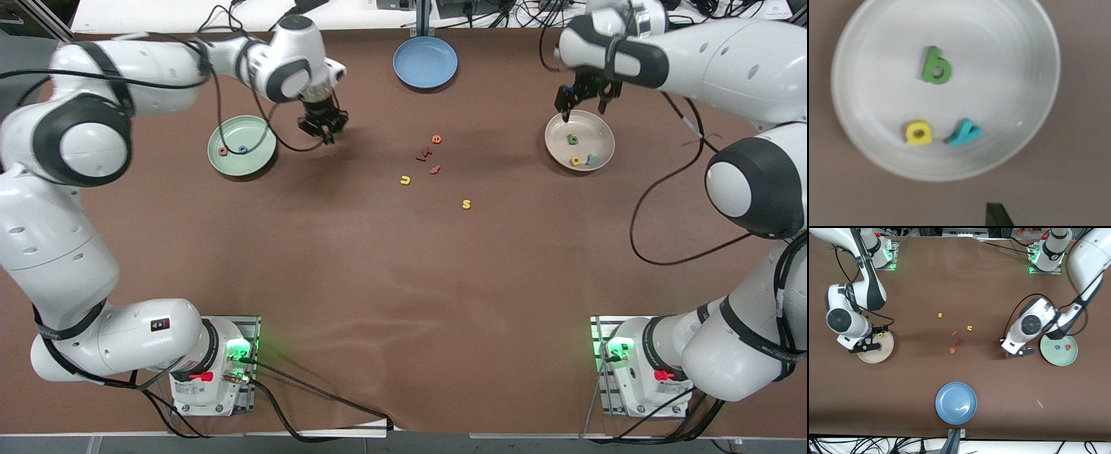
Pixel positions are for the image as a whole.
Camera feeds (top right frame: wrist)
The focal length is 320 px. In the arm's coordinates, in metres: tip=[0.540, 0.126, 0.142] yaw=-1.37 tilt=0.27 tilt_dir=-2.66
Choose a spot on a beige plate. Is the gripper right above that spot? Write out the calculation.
Beige plate: pixel (1025, 18)
Where the gripper would land: (890, 100)
Offset right in the picture ≈ 0.116 m
Offset up in the picture ≈ 0.075 m
Picture right, in the arm's axes = (cos(yaw), sin(yaw)) = (cos(-1.37), sin(-1.37)) = (0.199, -0.980)
Picture up, in the arm's axes = (-sin(yaw), cos(yaw)) = (0.980, 0.199)
Move = offset right * picture right + offset up * picture up = 0.116 * (0.199, -0.980) + 0.075 * (0.980, 0.199) = (0.097, -0.099) m
New position = tip + move = (0.540, 0.126) + (0.097, -0.099) = (0.637, 0.027) m
Length of the move = sqrt(0.097^2 + (-0.099)^2) = 0.139 m
Lined up (within 0.02 m)? 0.139 >= 0.02, so no
